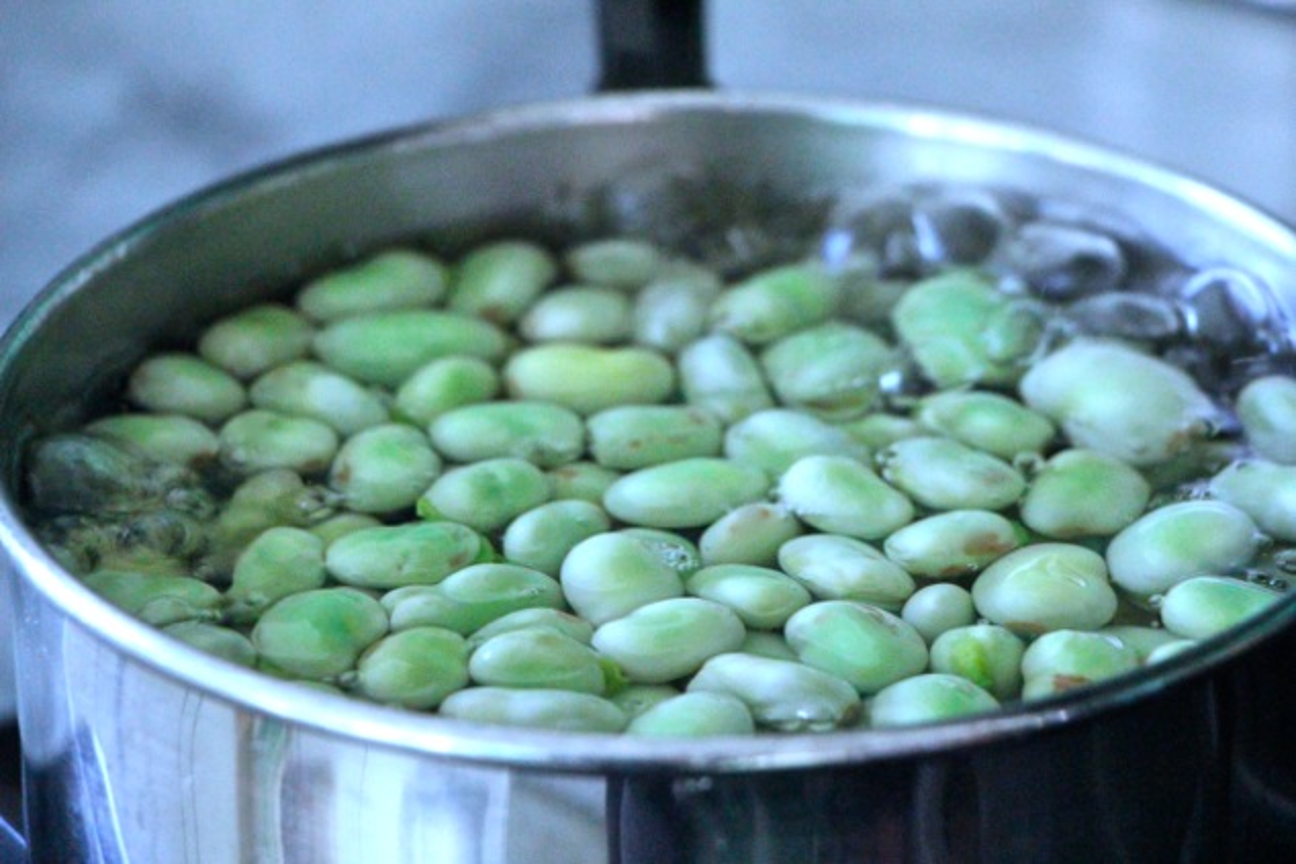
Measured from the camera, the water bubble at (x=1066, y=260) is 0.387 m away.
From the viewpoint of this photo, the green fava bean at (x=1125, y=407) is 0.351 m away.
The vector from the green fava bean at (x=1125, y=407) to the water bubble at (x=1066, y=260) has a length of 0.043 m.
